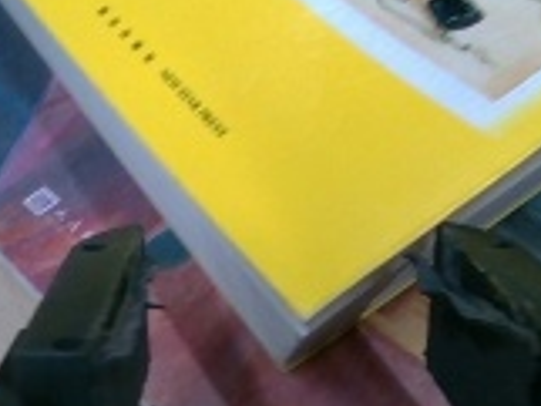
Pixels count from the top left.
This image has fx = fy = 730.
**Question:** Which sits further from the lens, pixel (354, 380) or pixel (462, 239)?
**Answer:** Pixel (354, 380) is more distant.

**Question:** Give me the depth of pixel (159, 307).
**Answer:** 4.9 in from the camera.

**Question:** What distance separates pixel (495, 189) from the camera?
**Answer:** 4.5 in from the camera.

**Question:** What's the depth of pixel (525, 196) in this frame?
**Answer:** About 5.2 in from the camera.

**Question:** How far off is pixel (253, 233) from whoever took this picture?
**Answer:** Roughly 4.5 in.

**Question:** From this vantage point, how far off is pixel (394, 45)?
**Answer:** The depth is 5.2 in.

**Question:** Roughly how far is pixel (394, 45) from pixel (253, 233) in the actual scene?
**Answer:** About 1.8 in.

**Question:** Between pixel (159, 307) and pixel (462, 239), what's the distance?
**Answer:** It's about 2.2 in.

